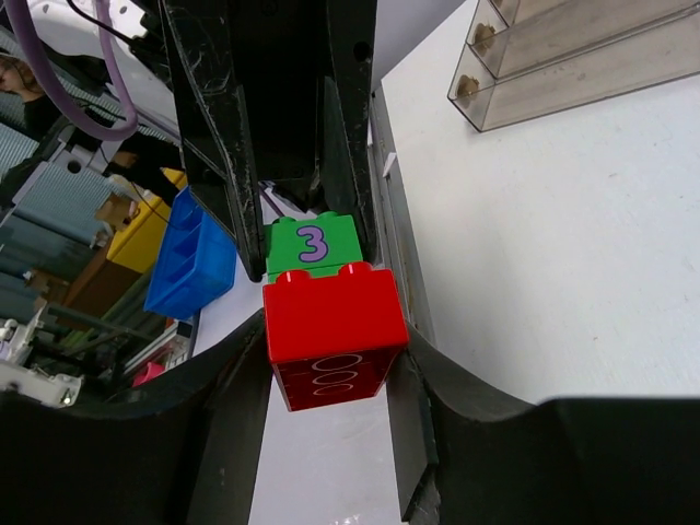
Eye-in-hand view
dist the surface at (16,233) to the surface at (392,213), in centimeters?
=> roughly 502.4 centimeters
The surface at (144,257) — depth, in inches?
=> 159.6 inches, roughly.
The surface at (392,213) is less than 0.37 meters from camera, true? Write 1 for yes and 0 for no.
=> 0
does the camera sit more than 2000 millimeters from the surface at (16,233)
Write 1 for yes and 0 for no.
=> 1
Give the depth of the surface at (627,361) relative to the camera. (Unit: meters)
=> Around 0.296 meters.
